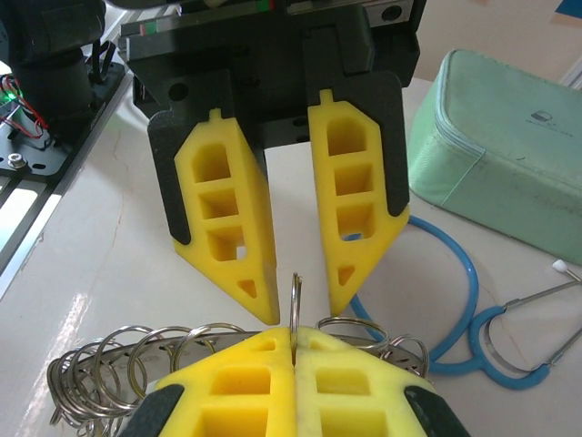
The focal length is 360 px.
In the direction the gripper is pointing, how far off is the blue stethoscope in centimetres? A rough figure will do. Answer: Estimated 14cm.
how far to strafe and how far to raise or lower to aim at the blue stethoscope
Measure in centimetres. A rough figure will do. Answer: Move 20cm to the right and 18cm down.
